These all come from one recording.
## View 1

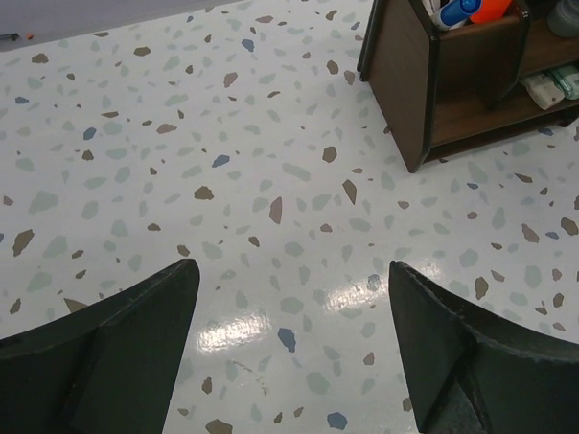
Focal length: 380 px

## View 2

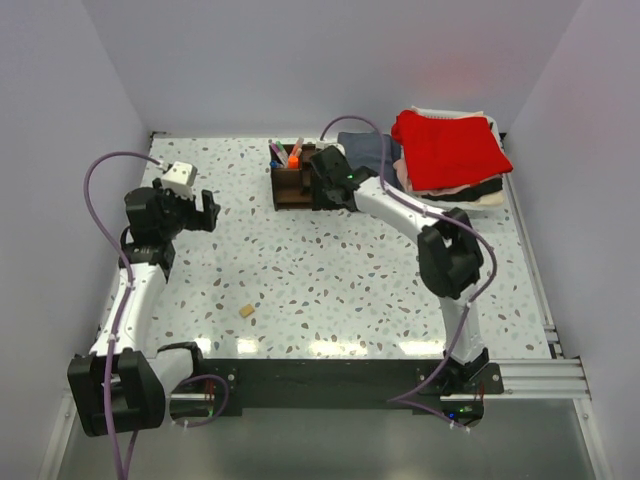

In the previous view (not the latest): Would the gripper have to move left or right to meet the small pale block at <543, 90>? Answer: right
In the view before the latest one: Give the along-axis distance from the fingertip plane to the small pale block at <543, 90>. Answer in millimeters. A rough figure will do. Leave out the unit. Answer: 226
